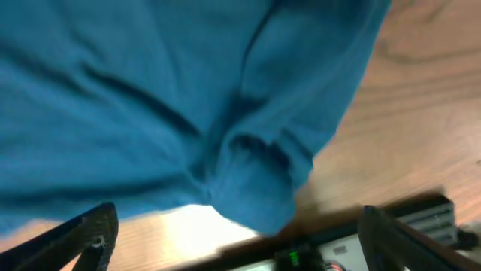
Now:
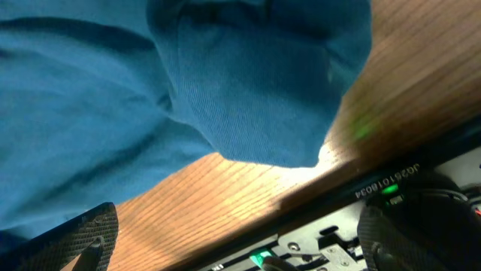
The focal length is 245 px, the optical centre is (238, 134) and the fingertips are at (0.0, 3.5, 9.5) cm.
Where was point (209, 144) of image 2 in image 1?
[201, 199]
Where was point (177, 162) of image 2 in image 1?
[170, 204]
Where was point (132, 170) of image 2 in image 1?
[131, 200]
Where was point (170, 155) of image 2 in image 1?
[168, 199]
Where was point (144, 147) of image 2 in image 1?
[150, 188]
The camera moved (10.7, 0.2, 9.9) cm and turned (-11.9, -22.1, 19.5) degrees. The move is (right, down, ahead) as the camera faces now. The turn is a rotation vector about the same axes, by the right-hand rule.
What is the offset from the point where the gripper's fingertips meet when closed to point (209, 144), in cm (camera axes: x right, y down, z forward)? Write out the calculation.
Match in image 1: (201, 199)
Lens distortion: small
With the camera's turn undone = (201, 199) rotated by (11.9, 22.1, -19.5) degrees = (310, 140)
Parallax in x = 310 - 209 = 101 px
Pixels from centre = 310 - 238 = 72 px
Depth = (focal length · move right - pixels from centre · move ahead) / parallax = (245 · 10.7 - 72 · 9.9) / 101 = (2621.5 - 712.8) / 101 = 1908.7 / 101 = 18.9 cm
Right of the camera = (x - centre x) · depth / focal length = (209 - 238) · 18.9 / 245 = -2.2 cm
Down from the camera = (y - centre y) · depth / focal length = (144 - 134) · 18.9 / 245 = 0.8 cm
Offset = (right, down, depth) - fingertips = (-2.2, 0.8, 18.9) - (0.0, 3.5, 9.5) = (-2.2, -2.7, 9.4) cm
Would closing now pinch that exact spot? no
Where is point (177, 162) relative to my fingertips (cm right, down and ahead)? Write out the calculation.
Match in image 1: (170, 204)
Lens distortion: small
With the camera's turn undone = (170, 204) rotated by (11.9, 22.1, -19.5) degrees = (283, 153)
Parallax in x = 283 - 177 = 106 px
Pixels from centre = 283 - 238 = 45 px
Depth = (focal length · move right - pixels from centre · move ahead) / parallax = (245 · 10.7 - 45 · 9.9) / 106 = (2621.5 - 445.5) / 106 = 2176 / 106 = 20.5 cm
Right of the camera = (x - centre x) · depth / focal length = (177 - 238) · 20.5 / 245 = -5.1 cm
Down from the camera = (y - centre y) · depth / focal length = (162 - 134) · 20.5 / 245 = 2.3 cm
Offset = (right, down, depth) - fingertips = (-5.1, 2.3, 20.5) - (0.0, 3.5, 9.5) = (-5.1, -1.2, 11.0) cm
Would closing now pinch that exact spot? no
